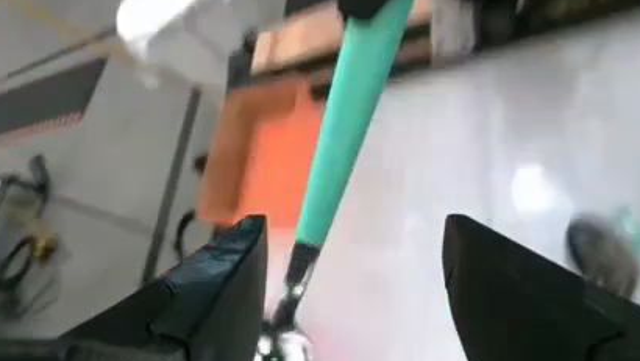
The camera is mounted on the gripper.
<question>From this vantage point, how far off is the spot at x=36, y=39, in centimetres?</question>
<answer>I'd say 362 centimetres.</answer>
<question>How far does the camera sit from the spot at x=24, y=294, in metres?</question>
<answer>It's 2.29 metres away.</answer>
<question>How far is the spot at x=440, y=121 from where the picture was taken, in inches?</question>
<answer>The camera is 23 inches from the spot at x=440, y=121.</answer>
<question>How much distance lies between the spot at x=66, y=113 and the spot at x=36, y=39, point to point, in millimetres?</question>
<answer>Straight line: 1141 millimetres.</answer>
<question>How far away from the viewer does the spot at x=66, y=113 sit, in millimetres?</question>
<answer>Approximately 2900 millimetres.</answer>
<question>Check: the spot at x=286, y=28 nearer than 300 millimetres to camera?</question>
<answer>no</answer>
